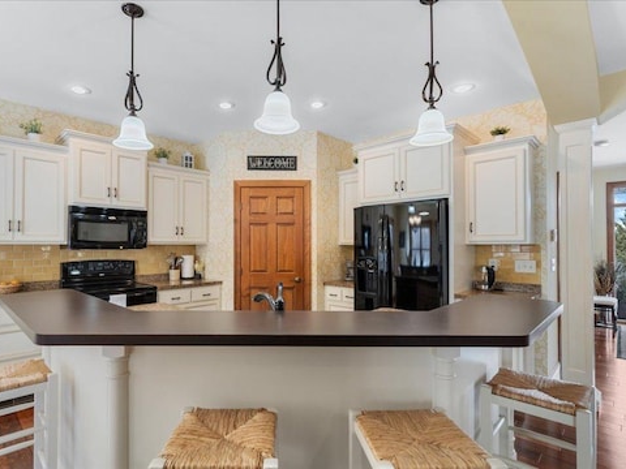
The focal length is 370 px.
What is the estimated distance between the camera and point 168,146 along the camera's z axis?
4.38m

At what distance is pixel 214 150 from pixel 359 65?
2.24 metres

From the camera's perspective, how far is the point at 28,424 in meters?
2.46

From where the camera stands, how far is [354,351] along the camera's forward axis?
4.92ft

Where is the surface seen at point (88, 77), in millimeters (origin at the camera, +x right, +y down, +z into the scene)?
(-1783, -1244, 2773)

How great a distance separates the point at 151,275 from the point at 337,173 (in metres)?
2.51

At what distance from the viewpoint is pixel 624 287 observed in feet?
20.8

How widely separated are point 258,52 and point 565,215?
2707 mm

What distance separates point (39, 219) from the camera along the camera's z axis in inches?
123

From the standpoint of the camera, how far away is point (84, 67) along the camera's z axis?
2619 millimetres

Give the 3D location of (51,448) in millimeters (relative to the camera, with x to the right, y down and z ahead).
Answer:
(-1231, 1009, 1634)

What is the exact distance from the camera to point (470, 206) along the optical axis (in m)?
3.48

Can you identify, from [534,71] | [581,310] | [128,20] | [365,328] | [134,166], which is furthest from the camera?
[134,166]

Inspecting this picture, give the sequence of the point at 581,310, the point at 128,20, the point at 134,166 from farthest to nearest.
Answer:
the point at 134,166, the point at 581,310, the point at 128,20

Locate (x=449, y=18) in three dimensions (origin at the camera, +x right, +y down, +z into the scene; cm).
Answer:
(79, -127, 224)

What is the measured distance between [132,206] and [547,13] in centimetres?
363

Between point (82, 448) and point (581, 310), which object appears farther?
point (581, 310)

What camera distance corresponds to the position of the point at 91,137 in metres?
3.35

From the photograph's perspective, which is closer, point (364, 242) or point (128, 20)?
point (128, 20)

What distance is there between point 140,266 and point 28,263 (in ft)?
3.57

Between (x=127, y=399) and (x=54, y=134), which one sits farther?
(x=54, y=134)

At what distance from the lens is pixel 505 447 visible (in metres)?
1.98

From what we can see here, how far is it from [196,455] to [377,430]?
58 cm
